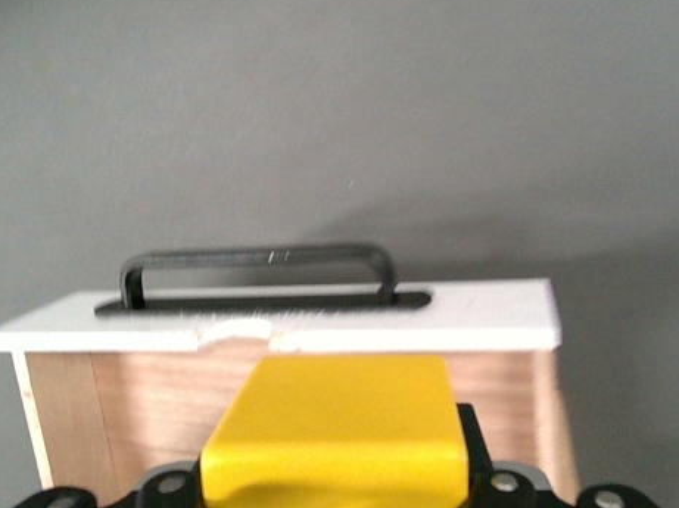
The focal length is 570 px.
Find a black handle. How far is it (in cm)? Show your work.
Location: (366, 252)
Edge pixels: (119, 280), (394, 275)
Size in pixels = sqrt((394 - 119)^2 + (280 - 275)^2) = 275 px
Physical size ≈ 15.9 cm
Distance = focal length * physical size / size in pixels = 570 * 15.9 / 275 = 33.0 cm
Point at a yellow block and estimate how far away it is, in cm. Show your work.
Location: (336, 464)
Edge pixels: (202, 472), (467, 472)
Size in pixels = 467 - 202 = 265 px
Physical size ≈ 4.9 cm
Distance = focal length * physical size / size in pixels = 570 * 4.9 / 265 = 10.5 cm
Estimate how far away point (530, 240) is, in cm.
42.9
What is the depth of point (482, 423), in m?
0.339
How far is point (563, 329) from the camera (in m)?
0.441
